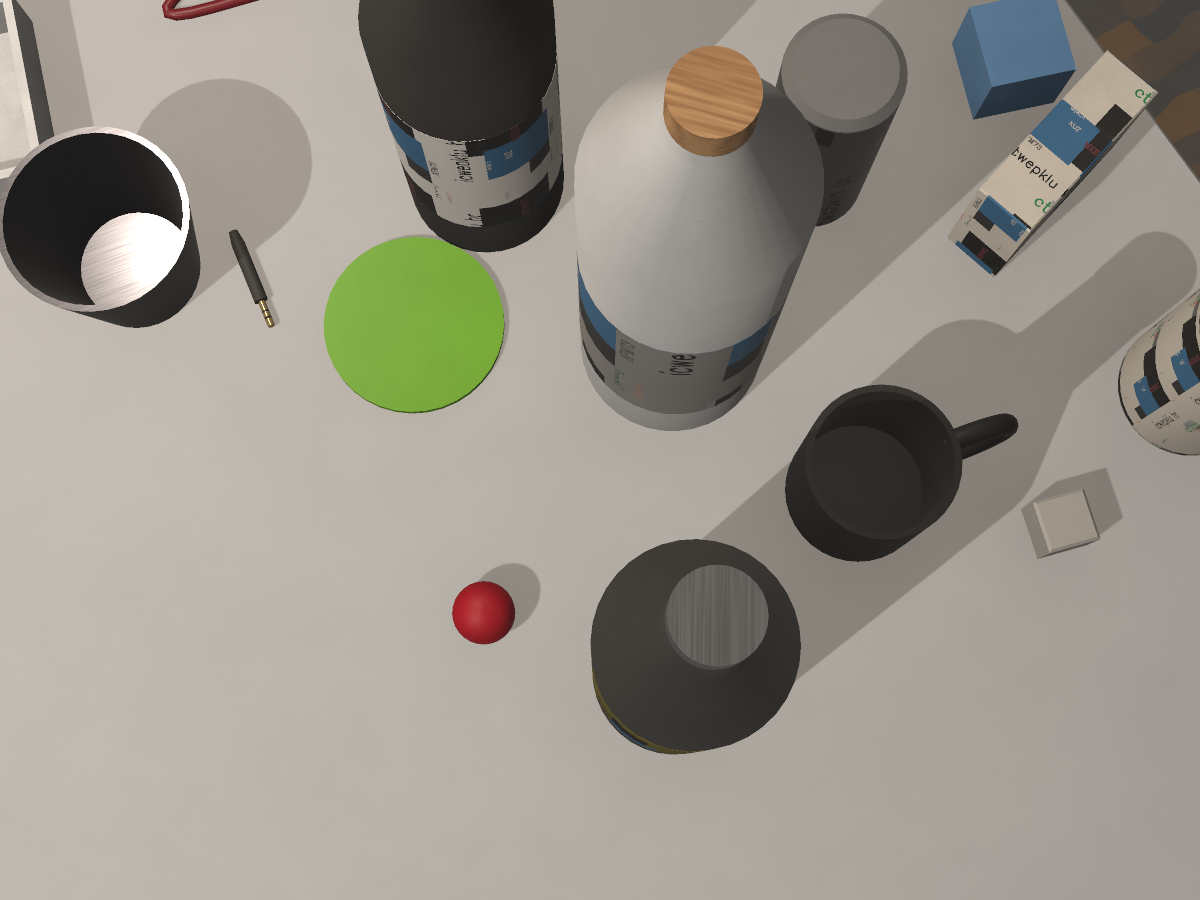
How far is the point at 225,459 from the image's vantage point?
0.81 m

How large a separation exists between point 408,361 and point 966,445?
0.27 metres

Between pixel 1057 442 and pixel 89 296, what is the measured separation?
47.3 centimetres

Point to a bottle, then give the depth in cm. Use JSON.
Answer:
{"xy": [689, 235], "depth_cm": 56.5}

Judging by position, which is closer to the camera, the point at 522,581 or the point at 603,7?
the point at 522,581

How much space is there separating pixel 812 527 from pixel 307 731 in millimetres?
252

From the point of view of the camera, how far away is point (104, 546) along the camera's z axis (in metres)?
0.81

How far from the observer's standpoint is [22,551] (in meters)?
0.81

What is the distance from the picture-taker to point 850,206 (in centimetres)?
82.7

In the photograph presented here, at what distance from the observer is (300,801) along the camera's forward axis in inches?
30.92

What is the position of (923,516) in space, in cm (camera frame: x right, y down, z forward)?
(14.8, 3.1, 78.1)

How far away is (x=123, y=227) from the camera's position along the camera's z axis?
83.2 centimetres

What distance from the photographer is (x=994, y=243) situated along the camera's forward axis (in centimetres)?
79.9

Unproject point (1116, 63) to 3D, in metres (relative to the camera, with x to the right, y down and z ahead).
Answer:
(0.235, -0.176, 0.775)

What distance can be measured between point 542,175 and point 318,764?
29.0 cm

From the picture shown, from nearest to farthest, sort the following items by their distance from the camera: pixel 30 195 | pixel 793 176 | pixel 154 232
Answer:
pixel 793 176 → pixel 30 195 → pixel 154 232

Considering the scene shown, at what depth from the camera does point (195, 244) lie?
2.611 feet

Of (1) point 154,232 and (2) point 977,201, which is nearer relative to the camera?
(2) point 977,201
